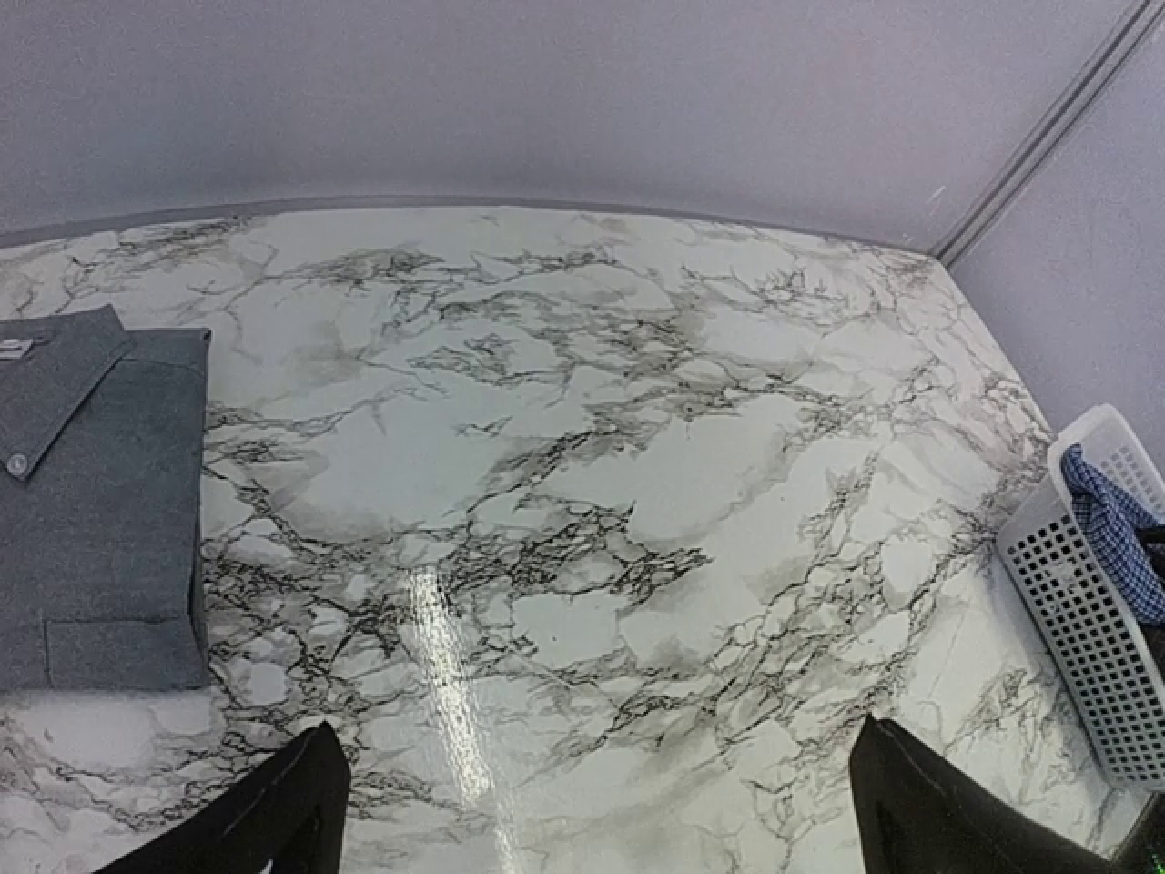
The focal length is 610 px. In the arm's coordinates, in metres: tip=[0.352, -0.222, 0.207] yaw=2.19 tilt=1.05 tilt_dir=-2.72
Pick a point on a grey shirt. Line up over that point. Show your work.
Grey shirt: pixel (101, 494)
Spot straight below the gripper: (461, 790)
Error right in the picture ≈ -0.201 m
Error up in the picture ≈ 0.107 m
Picture right, in the arm's axes = (cos(yaw), sin(yaw)) = (cos(2.19), sin(2.19)) = (-0.580, 0.814)
Picture up, in the arm's axes = (-sin(yaw), cos(yaw)) = (-0.814, -0.580)
Move = error right × picture right + error up × picture up = -0.201 × (-0.580, 0.814) + 0.107 × (-0.814, -0.580) = (0.029, -0.226) m
New position = tip + move = (0.352, -0.222) + (0.029, -0.226) = (0.381, -0.448) m
Length of the move = √(0.029² + (-0.226)²) = 0.228 m
Already lined up (within 0.02 m)? 0.228 ≥ 0.02, so no
